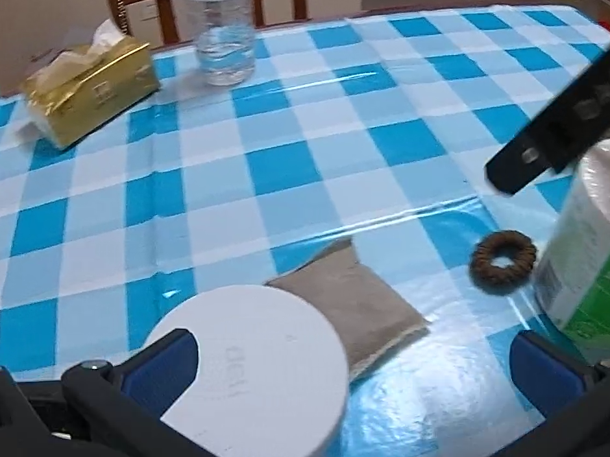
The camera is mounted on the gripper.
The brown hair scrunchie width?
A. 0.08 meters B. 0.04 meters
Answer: B. 0.04 meters
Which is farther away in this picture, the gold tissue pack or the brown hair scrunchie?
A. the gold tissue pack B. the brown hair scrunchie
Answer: A. the gold tissue pack
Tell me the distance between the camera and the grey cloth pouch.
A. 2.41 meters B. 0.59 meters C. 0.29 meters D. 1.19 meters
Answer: C. 0.29 meters
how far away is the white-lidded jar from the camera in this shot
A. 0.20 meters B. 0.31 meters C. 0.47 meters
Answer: A. 0.20 meters
